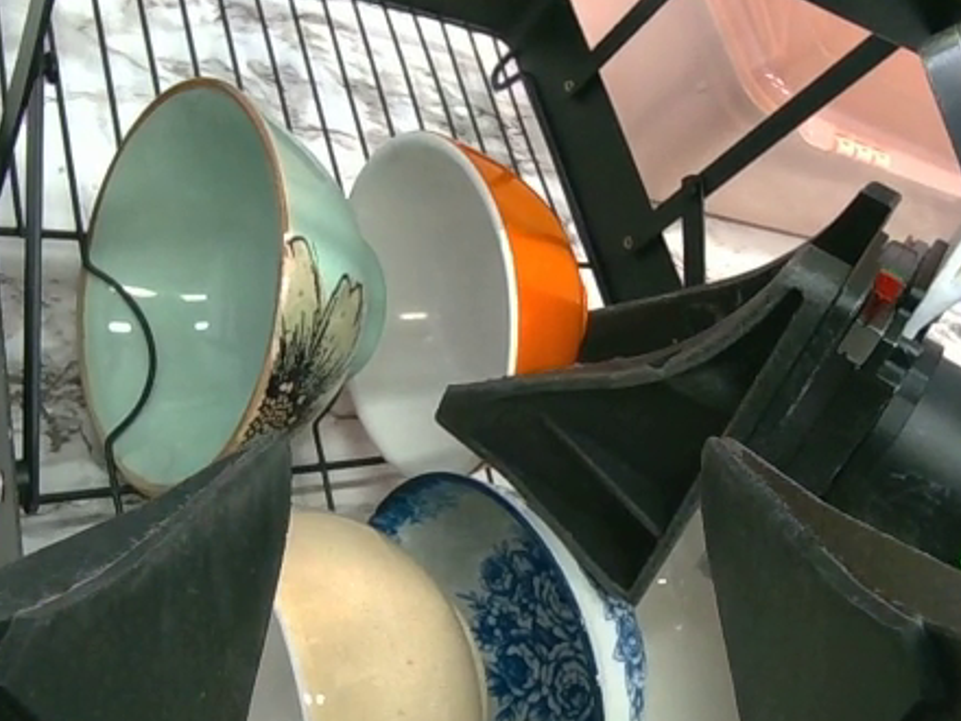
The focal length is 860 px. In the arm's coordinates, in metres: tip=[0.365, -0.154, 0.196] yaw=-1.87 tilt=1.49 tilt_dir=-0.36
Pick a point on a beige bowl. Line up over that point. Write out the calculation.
Beige bowl: pixel (383, 649)
Spot straight below the gripper: (334, 567)
Error right in the image ≈ 0.012 m
Error up in the image ≈ -0.017 m
Image right, in the arm's axes = (cos(yaw), sin(yaw)) = (cos(-1.87), sin(-1.87)) = (-0.295, -0.956)
Image up, in the arm's axes = (-sin(yaw), cos(yaw)) = (0.956, -0.295)
Move = error right × image right + error up × image up = 0.012 × (-0.295, -0.956) + (-0.017) × (0.956, -0.295) = (-0.020, -0.006) m
New position = tip + move = (0.365, -0.154) + (-0.020, -0.006) = (0.345, -0.160) m
Distance to move = √((-0.020)² + (-0.006)²) = 0.021 m
Already lined up (within 0.02 m)? 0.021 ≥ 0.02, so no
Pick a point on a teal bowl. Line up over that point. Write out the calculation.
Teal bowl: pixel (223, 228)
Spot straight below the gripper: (334, 567)
Error right in the image ≈ -0.036 m
Error up in the image ≈ 0.110 m
Image right, in the arm's axes = (cos(yaw), sin(yaw)) = (cos(-1.87), sin(-1.87)) = (-0.295, -0.956)
Image up, in the arm's axes = (-sin(yaw), cos(yaw)) = (0.956, -0.295)
Move = error right × image right + error up × image up = -0.036 × (-0.295, -0.956) + 0.110 × (0.956, -0.295) = (0.116, 0.002) m
New position = tip + move = (0.365, -0.154) + (0.116, 0.002) = (0.481, -0.152) m
Distance to move = √(0.116² + 0.002²) = 0.116 m
Already lined up (within 0.02 m)? 0.116 ≥ 0.02, so no
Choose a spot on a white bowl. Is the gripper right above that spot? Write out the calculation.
White bowl: pixel (693, 715)
Spot straight below the gripper: (334, 567)
Error right in the image ≈ 0.182 m
Error up in the image ≈ 0.000 m
Image right, in the arm's axes = (cos(yaw), sin(yaw)) = (cos(-1.87), sin(-1.87)) = (-0.295, -0.956)
Image up, in the arm's axes = (-sin(yaw), cos(yaw)) = (0.956, -0.295)
Move = error right × image right + error up × image up = 0.182 × (-0.295, -0.956) + 0.000 × (0.956, -0.295) = (-0.054, -0.174) m
New position = tip + move = (0.365, -0.154) + (-0.054, -0.174) = (0.311, -0.328) m
Distance to move = √((-0.054)² + (-0.174)²) = 0.182 m
Lined up (within 0.02 m)? 0.182 ≥ 0.02, so no
